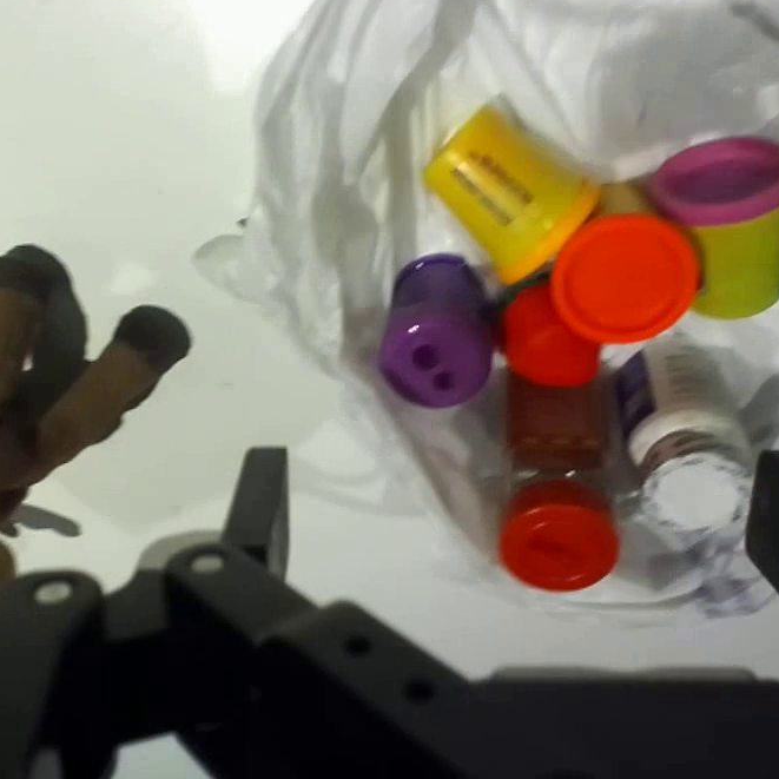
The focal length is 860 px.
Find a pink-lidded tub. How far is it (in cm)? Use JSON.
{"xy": [728, 218], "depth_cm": 30.6}
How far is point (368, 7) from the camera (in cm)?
28.1
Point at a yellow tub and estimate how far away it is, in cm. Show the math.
Location: (502, 189)
Edges: (441, 146), (563, 245)
Apparent span = sqrt((563 - 441)**2 + (245 - 146)**2) = 157 px
Physical span ~ 5.8 cm
Distance = focal length * physical span / apparent span = 860 * 5.8 / 157 = 31.8 cm
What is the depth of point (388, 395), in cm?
35.1
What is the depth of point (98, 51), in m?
0.358
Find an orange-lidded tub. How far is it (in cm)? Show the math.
Location: (625, 277)
Edges: (550, 279), (700, 279)
Apparent span = 700 - 550 = 150 px
Physical span ~ 5.3 cm
Distance = focal length * physical span / apparent span = 860 * 5.3 / 150 = 30.4 cm
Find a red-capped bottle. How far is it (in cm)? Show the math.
Location: (559, 537)
Edges: (557, 591), (565, 387)
Apparent span = sqrt((565 - 557)**2 + (591 - 387)**2) = 204 px
Physical span ~ 8.2 cm
Distance = focal length * physical span / apparent span = 860 * 8.2 / 204 = 34.6 cm
